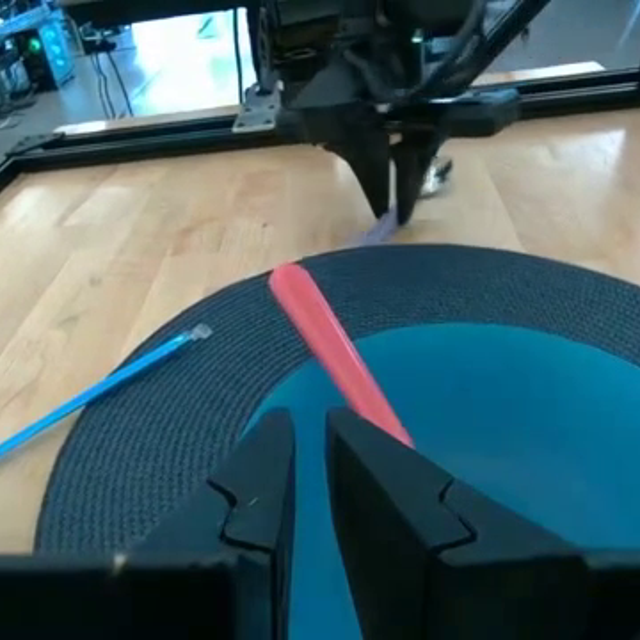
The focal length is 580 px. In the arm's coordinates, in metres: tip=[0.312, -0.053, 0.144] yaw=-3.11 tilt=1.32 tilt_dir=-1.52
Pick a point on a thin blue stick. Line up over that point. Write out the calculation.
Thin blue stick: at (200, 329)
Going straight down, the gripper lands: below the image
Error right in the image ≈ -0.058 m
Error up in the image ≈ 0.239 m
Image right, in the arm's axes = (cos(yaw), sin(yaw)) = (cos(-3.11), sin(-3.11)) = (-1.000, -0.032)
Image up, in the arm's axes = (-sin(yaw), cos(yaw)) = (0.032, -1.000)
Move = error right × image right + error up × image up = -0.058 × (-1.000, -0.032) + 0.239 × (0.032, -1.000) = (0.066, -0.237) m
Target = tip + move = (0.312, -0.053) + (0.066, -0.237) = (0.378, -0.290) m
Length of the move = √(0.066² + (-0.237)²) = 0.246 m
Already lined up (within 0.02 m)? 0.246 ≥ 0.02, so no
